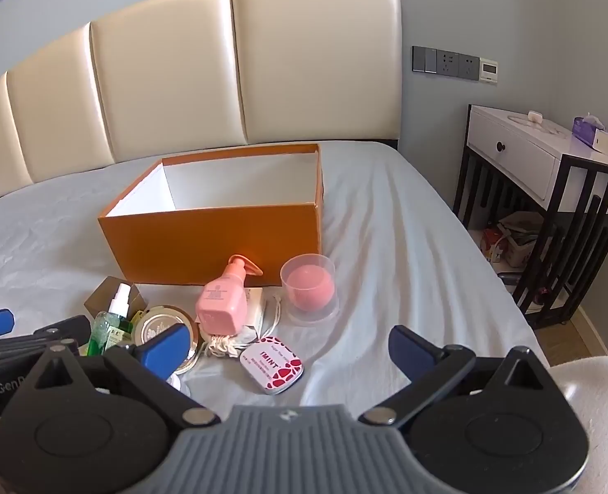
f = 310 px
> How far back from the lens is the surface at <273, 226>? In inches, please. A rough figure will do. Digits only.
13
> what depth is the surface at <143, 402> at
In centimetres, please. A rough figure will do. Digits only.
6
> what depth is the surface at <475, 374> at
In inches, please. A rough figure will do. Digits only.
3
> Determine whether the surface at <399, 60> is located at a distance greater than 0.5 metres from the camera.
Yes
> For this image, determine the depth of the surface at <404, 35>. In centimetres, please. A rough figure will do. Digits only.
75
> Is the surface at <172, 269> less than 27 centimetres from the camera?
No
